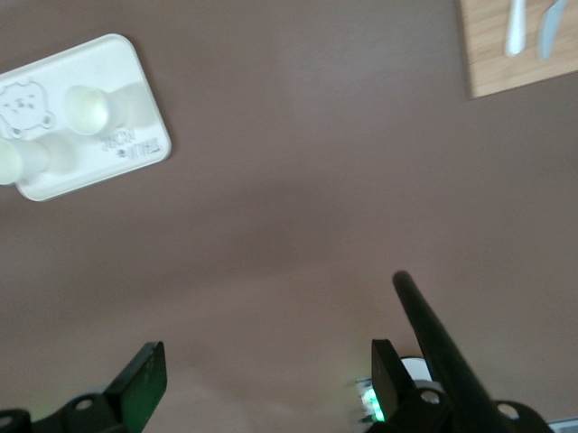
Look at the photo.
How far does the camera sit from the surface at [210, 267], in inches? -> Roughly 27.1 in.
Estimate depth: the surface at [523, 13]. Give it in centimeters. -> Roughly 53.5 cm.
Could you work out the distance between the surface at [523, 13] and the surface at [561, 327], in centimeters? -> Roughly 58.5 cm.
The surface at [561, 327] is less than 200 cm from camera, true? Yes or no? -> Yes.
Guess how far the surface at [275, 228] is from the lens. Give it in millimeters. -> Roughly 661 mm.
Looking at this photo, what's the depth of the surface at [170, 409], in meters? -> Roughly 0.789 m.
